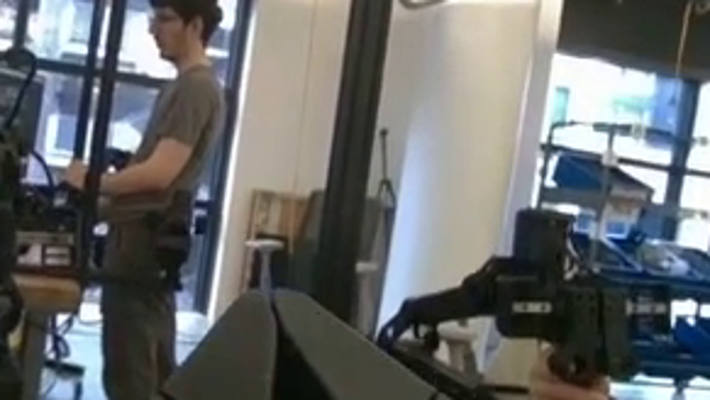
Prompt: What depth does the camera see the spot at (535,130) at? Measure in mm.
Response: 4578 millimetres

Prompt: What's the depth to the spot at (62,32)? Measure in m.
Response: 4.392 metres

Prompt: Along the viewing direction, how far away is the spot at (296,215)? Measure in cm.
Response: 479.6 centimetres

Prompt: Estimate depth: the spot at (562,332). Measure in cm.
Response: 87.7 centimetres

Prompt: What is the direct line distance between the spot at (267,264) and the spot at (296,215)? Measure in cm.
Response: 35.0 centimetres

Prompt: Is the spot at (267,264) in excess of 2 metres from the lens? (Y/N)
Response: Y

